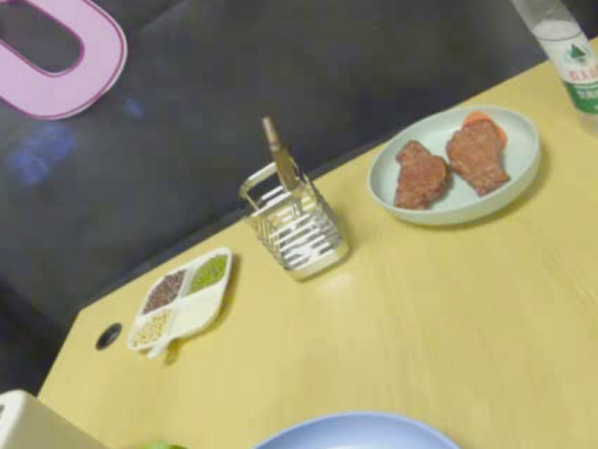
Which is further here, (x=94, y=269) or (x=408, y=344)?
(x=94, y=269)

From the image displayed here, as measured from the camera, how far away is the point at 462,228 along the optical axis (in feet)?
1.48

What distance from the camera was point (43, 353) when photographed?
857 mm

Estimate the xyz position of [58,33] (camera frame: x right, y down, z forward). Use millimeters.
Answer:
(-343, -383, 639)

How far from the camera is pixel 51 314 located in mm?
915

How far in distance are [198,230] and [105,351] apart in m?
0.31

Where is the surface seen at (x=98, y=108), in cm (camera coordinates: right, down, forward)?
(-31.3, -23.6, 71.5)

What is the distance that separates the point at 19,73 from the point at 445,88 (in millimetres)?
701

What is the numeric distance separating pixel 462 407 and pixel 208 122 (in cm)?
61.7

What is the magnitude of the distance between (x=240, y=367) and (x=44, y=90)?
612 mm

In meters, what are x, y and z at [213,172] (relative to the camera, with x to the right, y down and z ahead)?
(-0.140, -0.102, 0.790)

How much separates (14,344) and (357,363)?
2.550 ft

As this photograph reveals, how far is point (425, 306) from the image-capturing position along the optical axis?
39.6 cm

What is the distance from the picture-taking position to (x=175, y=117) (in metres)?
0.74

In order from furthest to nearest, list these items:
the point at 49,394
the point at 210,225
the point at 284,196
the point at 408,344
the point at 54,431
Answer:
the point at 210,225
the point at 49,394
the point at 284,196
the point at 408,344
the point at 54,431

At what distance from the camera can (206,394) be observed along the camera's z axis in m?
0.44

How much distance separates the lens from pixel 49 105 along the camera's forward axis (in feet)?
2.30

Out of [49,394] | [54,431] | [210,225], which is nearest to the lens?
[54,431]

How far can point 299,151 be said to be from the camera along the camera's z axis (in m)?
0.78

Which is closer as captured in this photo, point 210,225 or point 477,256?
point 477,256

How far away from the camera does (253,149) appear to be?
30.52 inches

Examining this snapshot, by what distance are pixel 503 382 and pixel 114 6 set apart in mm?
734

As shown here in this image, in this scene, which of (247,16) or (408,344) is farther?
(247,16)
